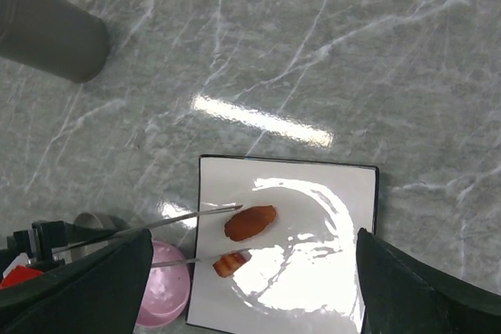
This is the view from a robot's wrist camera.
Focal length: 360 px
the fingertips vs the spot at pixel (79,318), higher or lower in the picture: higher
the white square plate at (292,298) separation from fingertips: 28cm
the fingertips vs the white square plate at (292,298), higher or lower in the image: higher
